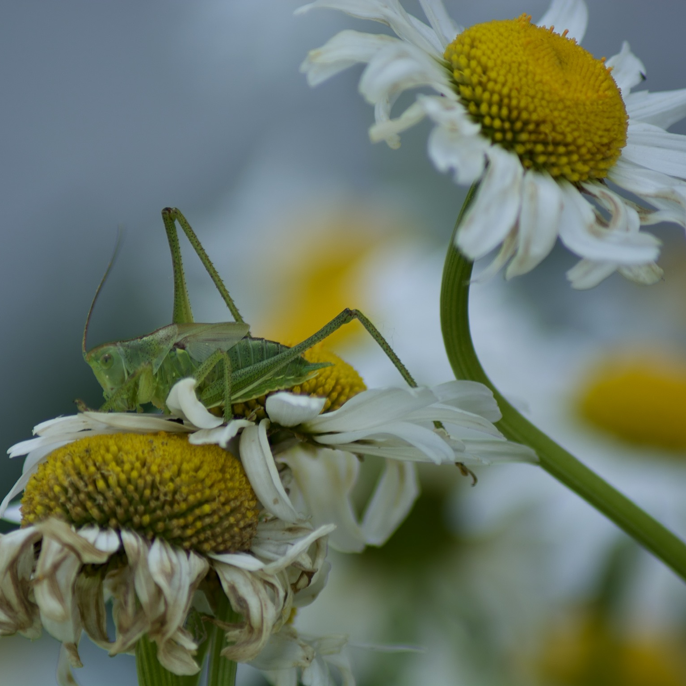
[request] how far is the yellow pollen disc at (147, 491) from the white daisy petal at (391, 431) in real life
Round it.
[reply] About 2 centimetres.
[request] Tell me how far into the scene the white daisy petal at (391, 431) sits, measured from the camera. Round it.
[reply] About 8 centimetres.
